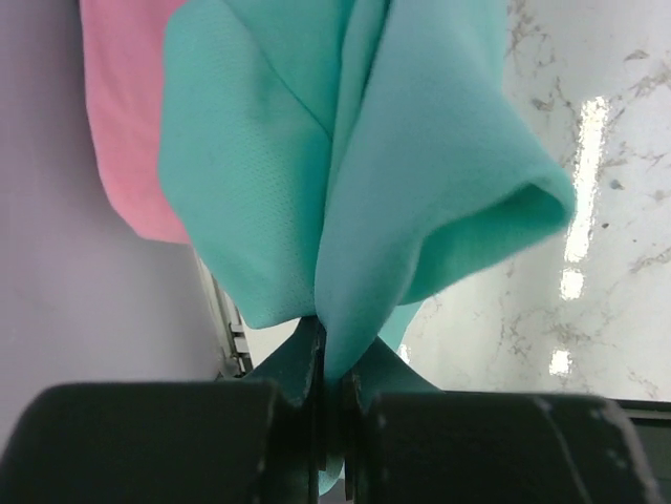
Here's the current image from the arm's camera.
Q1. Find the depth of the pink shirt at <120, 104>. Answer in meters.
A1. About 0.285 meters

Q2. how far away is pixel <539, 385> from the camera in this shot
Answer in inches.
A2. About 16.1 inches

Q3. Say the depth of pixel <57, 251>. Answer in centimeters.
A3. About 29.9 centimeters

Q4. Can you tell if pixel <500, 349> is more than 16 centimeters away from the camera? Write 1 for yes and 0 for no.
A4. 1

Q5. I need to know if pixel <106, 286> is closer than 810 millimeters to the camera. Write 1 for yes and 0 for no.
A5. 1

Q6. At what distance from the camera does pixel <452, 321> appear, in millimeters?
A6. About 398 millimeters

